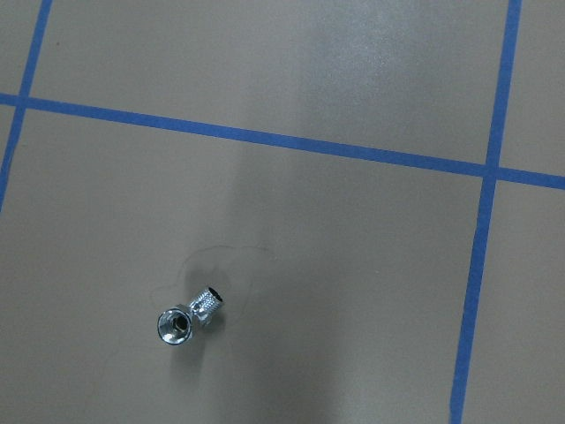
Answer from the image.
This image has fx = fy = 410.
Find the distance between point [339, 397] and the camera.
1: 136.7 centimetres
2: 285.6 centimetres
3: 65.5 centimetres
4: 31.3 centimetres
4: 31.3 centimetres

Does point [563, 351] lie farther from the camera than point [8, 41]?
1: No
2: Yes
1: No

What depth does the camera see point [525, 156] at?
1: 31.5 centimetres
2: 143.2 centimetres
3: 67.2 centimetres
1: 31.5 centimetres

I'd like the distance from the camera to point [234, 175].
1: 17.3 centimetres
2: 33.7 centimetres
2: 33.7 centimetres

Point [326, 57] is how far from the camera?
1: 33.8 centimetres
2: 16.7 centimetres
1: 33.8 centimetres

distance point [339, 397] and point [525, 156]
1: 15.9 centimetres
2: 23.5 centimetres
2: 23.5 centimetres

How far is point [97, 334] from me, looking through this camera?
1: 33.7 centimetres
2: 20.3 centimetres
1: 33.7 centimetres

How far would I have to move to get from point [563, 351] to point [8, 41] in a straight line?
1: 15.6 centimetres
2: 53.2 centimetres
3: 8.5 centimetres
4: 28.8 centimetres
2: 53.2 centimetres

